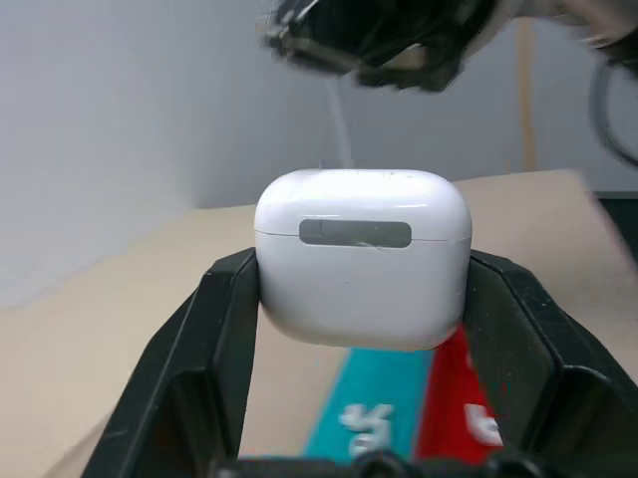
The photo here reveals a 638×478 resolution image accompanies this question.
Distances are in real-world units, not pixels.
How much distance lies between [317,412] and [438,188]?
0.218 m

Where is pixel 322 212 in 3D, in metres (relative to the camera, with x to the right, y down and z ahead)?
(0.001, -0.006, 0.087)

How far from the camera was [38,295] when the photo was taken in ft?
1.931

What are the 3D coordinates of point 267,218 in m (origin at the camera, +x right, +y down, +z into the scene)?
(-0.012, -0.005, 0.090)

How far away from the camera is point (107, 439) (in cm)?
5.6

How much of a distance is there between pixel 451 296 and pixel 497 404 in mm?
23

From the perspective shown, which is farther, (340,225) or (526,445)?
(340,225)

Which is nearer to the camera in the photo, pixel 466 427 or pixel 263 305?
pixel 263 305

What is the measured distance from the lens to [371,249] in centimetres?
8.7

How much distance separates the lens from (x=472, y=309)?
87mm

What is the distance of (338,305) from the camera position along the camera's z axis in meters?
0.091

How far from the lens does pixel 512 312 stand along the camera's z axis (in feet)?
0.231

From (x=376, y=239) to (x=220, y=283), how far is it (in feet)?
0.112

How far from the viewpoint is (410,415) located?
0.239 meters

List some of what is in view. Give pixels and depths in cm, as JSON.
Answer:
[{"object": "case", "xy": [364, 257], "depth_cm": 8.7}]

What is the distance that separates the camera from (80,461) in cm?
27.5
